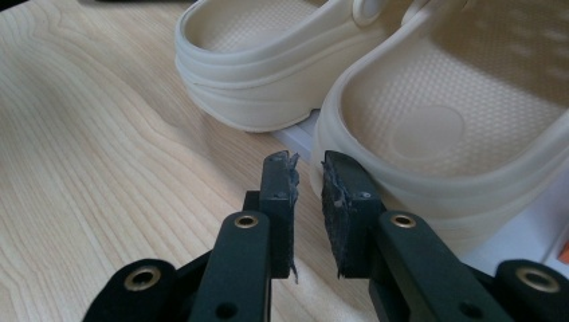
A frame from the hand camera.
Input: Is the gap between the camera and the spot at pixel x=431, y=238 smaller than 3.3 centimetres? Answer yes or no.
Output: No.
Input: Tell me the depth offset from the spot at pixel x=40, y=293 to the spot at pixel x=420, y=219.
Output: Roughly -7.2 centimetres.
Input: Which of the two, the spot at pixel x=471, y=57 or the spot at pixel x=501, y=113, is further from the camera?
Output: The spot at pixel x=471, y=57.
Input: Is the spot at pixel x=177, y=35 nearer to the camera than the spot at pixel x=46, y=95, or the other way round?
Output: The spot at pixel x=177, y=35.
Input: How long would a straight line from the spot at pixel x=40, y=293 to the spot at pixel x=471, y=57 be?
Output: Roughly 25.3 centimetres.
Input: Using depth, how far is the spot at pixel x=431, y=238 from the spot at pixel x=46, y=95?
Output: Roughly 29.0 centimetres.
